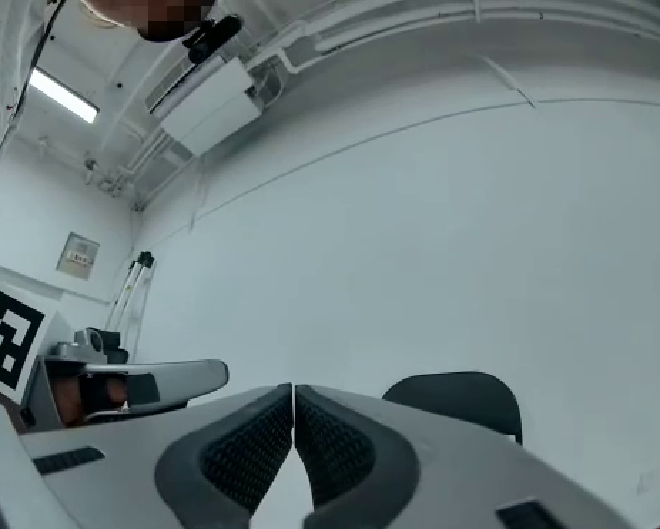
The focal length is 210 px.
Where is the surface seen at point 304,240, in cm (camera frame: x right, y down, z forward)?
(-12.2, -11.8, 103.7)

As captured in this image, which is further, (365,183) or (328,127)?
(328,127)

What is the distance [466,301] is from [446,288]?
0.267 feet

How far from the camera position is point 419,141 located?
1005mm

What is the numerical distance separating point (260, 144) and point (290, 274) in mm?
1206

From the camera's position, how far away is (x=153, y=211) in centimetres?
207.2

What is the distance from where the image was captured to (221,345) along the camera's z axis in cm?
99.1

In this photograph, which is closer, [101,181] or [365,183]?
[365,183]

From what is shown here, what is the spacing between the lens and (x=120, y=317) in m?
1.258

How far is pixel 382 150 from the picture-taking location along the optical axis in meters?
1.069

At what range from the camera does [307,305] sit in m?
0.903

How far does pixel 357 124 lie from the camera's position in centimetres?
121.2

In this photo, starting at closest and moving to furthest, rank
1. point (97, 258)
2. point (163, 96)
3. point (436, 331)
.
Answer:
1. point (436, 331)
2. point (163, 96)
3. point (97, 258)

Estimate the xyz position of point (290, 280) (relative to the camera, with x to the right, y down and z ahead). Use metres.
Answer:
(-0.184, 0.073, 0.984)

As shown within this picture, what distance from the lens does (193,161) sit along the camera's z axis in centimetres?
197.1

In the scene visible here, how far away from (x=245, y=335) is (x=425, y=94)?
1.712 m

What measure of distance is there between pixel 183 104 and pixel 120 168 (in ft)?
4.504

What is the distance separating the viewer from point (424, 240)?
831mm

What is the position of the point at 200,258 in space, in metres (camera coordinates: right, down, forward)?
(-0.895, -0.047, 1.324)

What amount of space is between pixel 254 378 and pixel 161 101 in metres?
2.098

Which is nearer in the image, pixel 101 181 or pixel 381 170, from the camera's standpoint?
pixel 381 170

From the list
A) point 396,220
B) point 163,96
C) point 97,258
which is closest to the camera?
point 396,220

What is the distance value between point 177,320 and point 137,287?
2.394 ft
